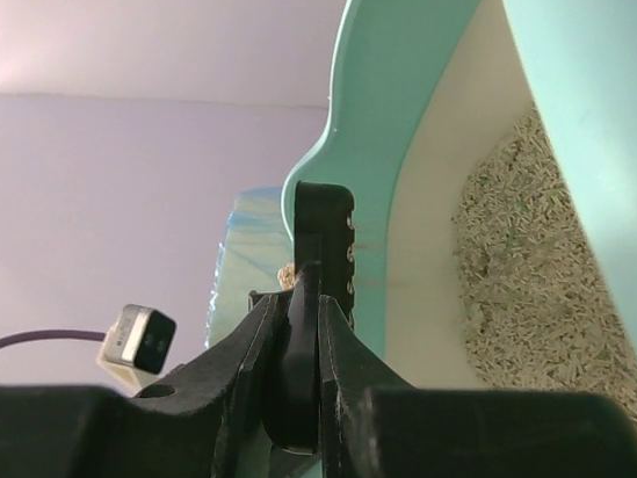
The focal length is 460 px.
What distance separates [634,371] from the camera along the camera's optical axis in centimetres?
23.3

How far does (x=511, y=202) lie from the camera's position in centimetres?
32.3

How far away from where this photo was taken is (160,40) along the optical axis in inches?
28.70

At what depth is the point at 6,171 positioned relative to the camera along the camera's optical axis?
845 millimetres

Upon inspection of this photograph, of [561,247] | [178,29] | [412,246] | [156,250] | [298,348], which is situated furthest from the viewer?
[156,250]

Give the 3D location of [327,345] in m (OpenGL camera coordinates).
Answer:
(0.002, -0.023, -0.099)

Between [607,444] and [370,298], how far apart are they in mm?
285

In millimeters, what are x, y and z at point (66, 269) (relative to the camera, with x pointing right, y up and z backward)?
(-445, -55, -801)

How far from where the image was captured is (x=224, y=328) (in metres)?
0.390

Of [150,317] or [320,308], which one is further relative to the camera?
[150,317]

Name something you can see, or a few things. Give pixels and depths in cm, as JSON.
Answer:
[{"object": "box wall", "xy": [425, 144], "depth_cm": 33.4}, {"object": "handle", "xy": [315, 231], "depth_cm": 20.2}]

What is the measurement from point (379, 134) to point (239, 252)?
0.589ft

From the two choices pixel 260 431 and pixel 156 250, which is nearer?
pixel 260 431

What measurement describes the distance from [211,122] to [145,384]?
2.179 feet

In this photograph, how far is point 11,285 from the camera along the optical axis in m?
0.792

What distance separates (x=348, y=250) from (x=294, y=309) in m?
0.078

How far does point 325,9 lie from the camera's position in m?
0.651

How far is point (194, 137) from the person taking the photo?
0.872 meters
